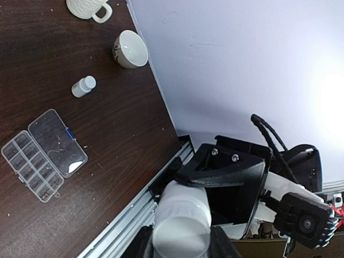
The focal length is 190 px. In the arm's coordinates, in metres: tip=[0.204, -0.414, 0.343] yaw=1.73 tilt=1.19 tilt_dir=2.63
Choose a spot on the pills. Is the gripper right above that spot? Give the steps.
Pills: pixel (75, 165)
Spot straight below the gripper: (181, 236)
Error right in the picture: about 0.091 m, after correcting for the viewing angle (in raw pixels, the point is left of the landing spot)
Error up in the picture: about 0.096 m
Picture right, in the arm's axes = (cos(yaw), sin(yaw)) = (cos(1.73), sin(1.73)) = (-0.159, 0.987)
Picture up, in the arm's axes = (-sin(yaw), cos(yaw)) = (-0.987, -0.159)
Move = error right * picture right + error up * picture up = 0.091 * (-0.159, 0.987) + 0.096 * (-0.987, -0.159) = (-0.109, 0.075) m
Goal = tip + move = (0.204, -0.414) + (-0.109, 0.075) = (0.095, -0.339) m
Distance to move = sqrt((-0.109)^2 + 0.075^2) = 0.132 m
Lined up (within 0.02 m)? 0.132 >= 0.02, so no
